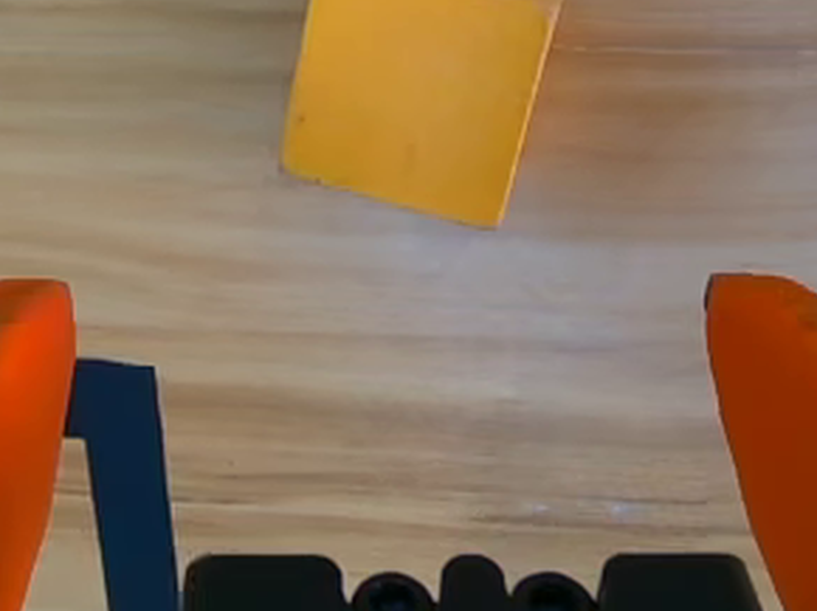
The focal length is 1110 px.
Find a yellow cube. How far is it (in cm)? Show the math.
Pixel: (423, 49)
Opposite edges: (303, 50), (531, 111)
Span in the image = √((531 - 303)² + (111 - 50)²) = 236 px
True span ≈ 3.9 cm
Depth = focal length × true span / span in the image = 1110 × 3.9 / 236 = 18.3 cm
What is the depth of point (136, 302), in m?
0.25
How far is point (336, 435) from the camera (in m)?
0.25
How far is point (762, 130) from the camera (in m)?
0.21
